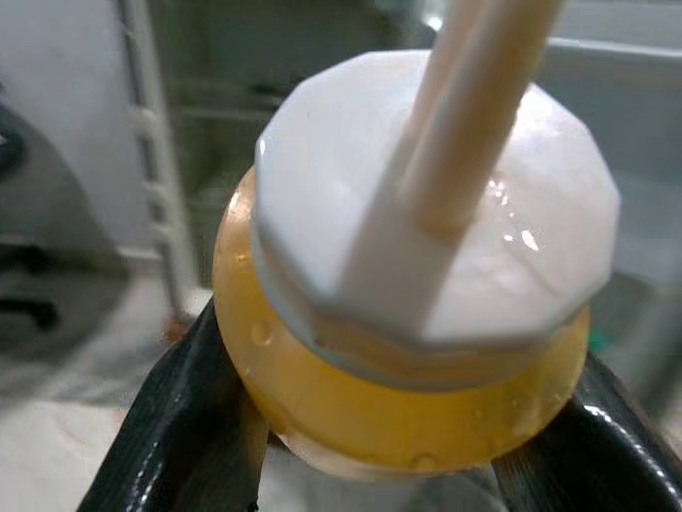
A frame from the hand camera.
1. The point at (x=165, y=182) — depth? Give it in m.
0.735 m
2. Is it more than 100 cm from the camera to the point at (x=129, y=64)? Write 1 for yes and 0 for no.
0
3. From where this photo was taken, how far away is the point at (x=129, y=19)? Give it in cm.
56.2 cm
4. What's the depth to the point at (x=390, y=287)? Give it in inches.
2.1 in
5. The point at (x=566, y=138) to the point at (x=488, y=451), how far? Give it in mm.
44 mm
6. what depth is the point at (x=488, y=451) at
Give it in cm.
5.7 cm
